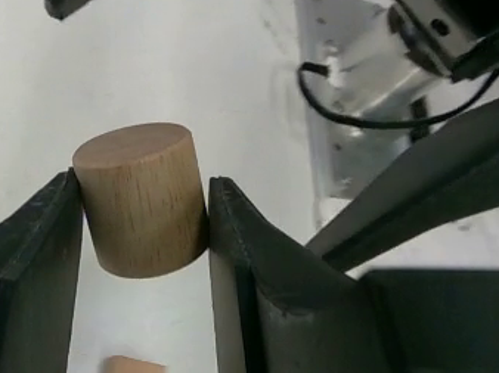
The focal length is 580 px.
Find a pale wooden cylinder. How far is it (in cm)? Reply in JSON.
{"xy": [138, 199], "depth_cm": 14.7}
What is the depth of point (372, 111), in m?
0.45
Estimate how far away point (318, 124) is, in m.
0.45
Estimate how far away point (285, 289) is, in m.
0.08
